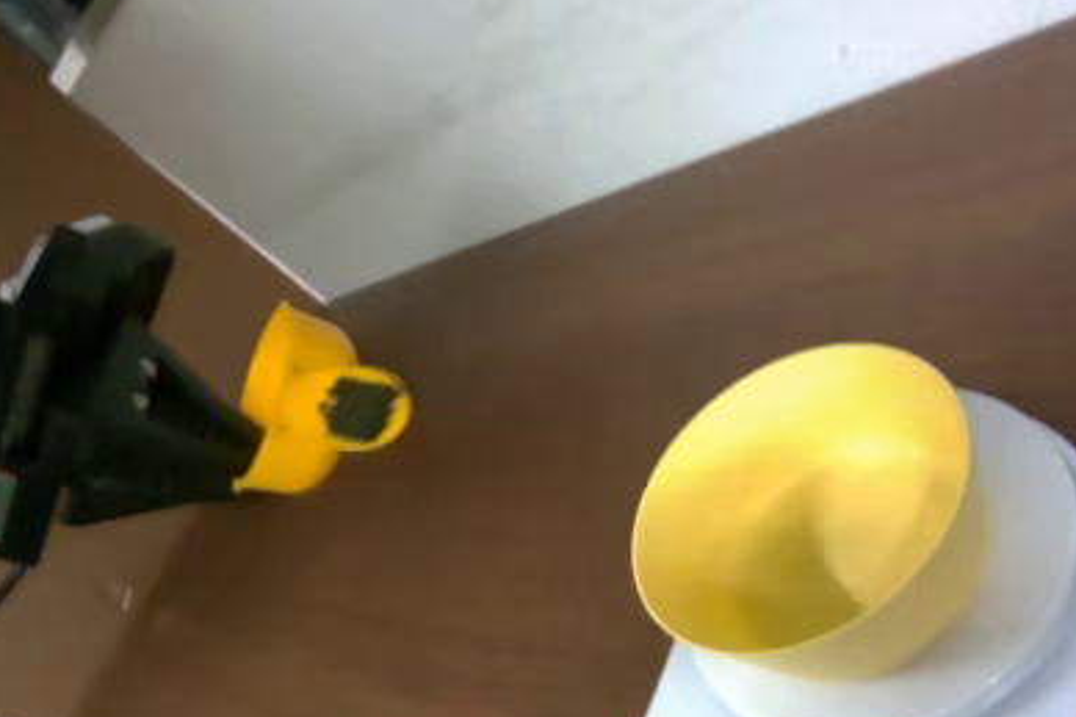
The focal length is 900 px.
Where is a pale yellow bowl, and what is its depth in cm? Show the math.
Position in the image: (811, 519)
Edge pixels: (640, 510), (983, 510)
Size in the image = 983 - 640 = 343 px
True size ≈ 11.7 cm
Depth = focal length · true size / size in the image = 900 · 11.7 / 343 = 30.7 cm
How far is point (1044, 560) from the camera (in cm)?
27.0
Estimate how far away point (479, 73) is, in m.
0.668
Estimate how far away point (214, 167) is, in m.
0.955
